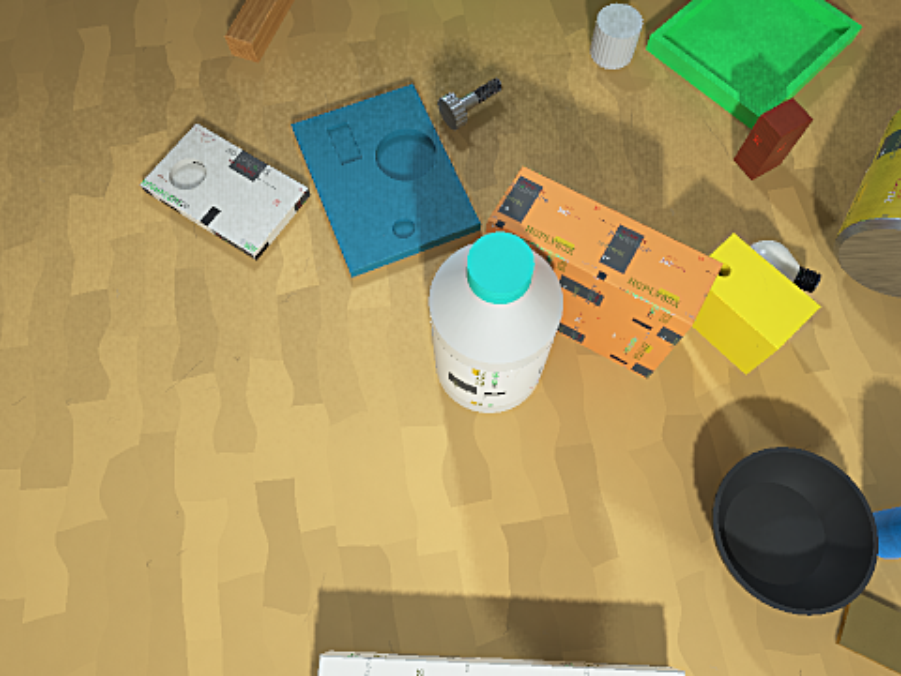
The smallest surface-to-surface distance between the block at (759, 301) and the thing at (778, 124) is 3 in.
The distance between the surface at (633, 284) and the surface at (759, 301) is 4 in.
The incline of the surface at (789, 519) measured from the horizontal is 0°.
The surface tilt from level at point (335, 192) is 0°.
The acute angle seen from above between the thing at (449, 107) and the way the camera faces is 56°.
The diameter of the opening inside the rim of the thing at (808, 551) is 3 in.
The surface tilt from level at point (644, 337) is 90°.
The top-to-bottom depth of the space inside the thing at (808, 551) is 1 in.
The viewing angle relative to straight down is 20°.
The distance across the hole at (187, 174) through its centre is 1 in.
